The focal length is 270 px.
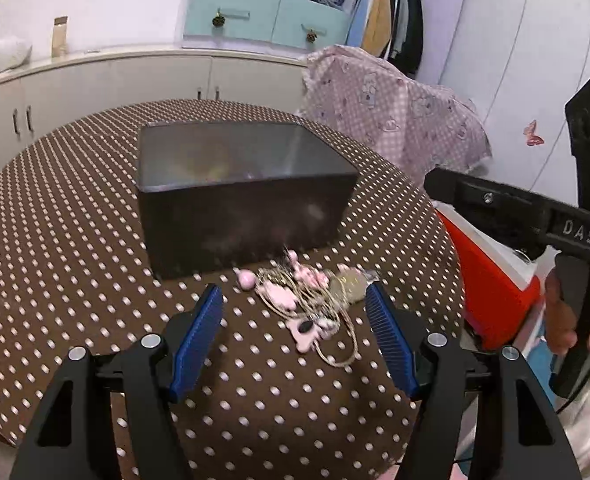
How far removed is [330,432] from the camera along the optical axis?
11.0 cm

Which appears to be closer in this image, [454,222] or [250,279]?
[250,279]

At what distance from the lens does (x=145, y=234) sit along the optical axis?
12.8 cm

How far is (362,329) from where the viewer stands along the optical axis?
16.3 cm

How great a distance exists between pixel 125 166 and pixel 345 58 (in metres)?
0.97

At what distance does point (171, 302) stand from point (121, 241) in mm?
67

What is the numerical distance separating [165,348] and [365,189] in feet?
0.89

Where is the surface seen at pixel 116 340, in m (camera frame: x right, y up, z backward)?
(-0.095, -0.056, -0.115)

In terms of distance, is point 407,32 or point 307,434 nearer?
point 307,434

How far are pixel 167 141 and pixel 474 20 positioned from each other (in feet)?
5.32

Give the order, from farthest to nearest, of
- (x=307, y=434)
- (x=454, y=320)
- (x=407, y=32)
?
1. (x=407, y=32)
2. (x=454, y=320)
3. (x=307, y=434)

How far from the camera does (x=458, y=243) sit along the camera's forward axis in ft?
3.25

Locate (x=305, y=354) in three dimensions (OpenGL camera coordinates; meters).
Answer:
(0.006, -0.064, -0.142)

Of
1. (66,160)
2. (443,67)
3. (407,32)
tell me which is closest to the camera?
(66,160)

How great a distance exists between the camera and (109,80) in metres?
0.63

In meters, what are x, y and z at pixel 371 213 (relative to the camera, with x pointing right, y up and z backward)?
(0.078, 0.027, -0.267)

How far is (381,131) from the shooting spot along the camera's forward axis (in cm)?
77.8

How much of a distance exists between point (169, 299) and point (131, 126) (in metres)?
0.29

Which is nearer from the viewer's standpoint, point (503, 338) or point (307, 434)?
point (307, 434)

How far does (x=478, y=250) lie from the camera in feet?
3.07

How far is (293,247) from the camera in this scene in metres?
0.19

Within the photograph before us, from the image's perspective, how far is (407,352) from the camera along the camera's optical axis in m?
0.07

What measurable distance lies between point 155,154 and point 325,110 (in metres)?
1.03
